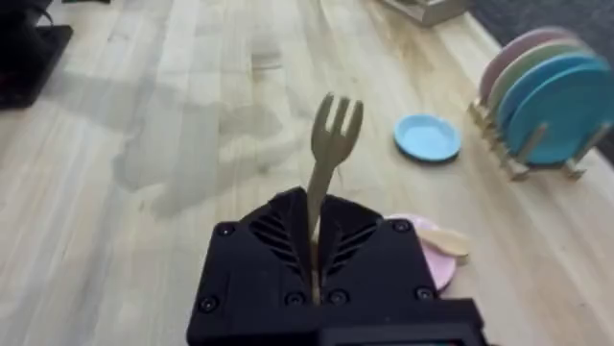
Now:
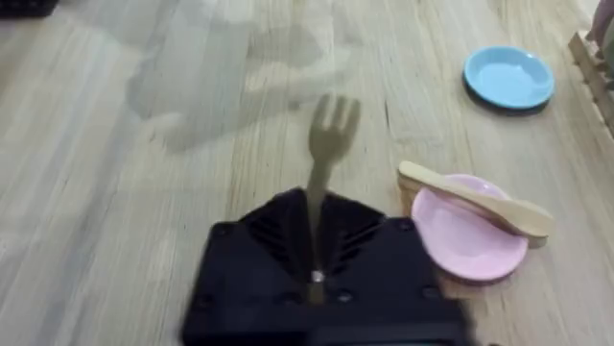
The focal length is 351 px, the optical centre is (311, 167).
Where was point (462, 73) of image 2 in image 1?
[393, 136]
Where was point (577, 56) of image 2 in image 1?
[475, 117]
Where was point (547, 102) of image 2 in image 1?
[457, 153]
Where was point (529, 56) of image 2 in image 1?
[440, 120]
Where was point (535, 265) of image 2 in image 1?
[463, 278]
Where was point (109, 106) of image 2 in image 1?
[99, 182]
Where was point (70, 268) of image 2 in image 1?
[75, 330]
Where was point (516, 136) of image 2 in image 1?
[438, 181]
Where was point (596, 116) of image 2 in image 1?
[493, 162]
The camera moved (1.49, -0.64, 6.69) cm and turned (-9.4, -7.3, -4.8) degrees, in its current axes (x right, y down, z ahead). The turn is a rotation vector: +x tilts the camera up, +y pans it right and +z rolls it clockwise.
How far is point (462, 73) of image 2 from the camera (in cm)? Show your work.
In image 1: (393, 136)
Lens distortion: small
With the camera's turn undone = (393, 136) rotated by (9.4, 7.3, 4.8) degrees = (450, 84)
Disparity in x = 450 − 462 = -12 px
Pixels from centre = 450 − 311 = 139 px
Depth = (focal length × move right − pixels from centre × move ahead) ÷ disparity = (351 × 1.49 − 139 × 6.69) ÷ (-12) = (522.99 − 929.91) ÷ (-12) = -406.92 ÷ (-12) = 33.9 cm
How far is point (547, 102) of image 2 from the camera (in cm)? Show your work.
In image 1: (457, 153)
Lens distortion: small
With the camera's turn undone = (457, 153) rotated by (9.4, 7.3, 4.8) degrees = (519, 107)
Disparity in x = 519 − 547 = -28 px
Pixels from centre = 519 − 311 = 208 px
Depth = (focal length × move right − pixels from centre × move ahead) ÷ disparity = (351 × 1.49 − 208 × 6.69) ÷ (-28) = (522.99 − 1391.52) ÷ (-28) = -868.53 ÷ (-28) = 31.0 cm
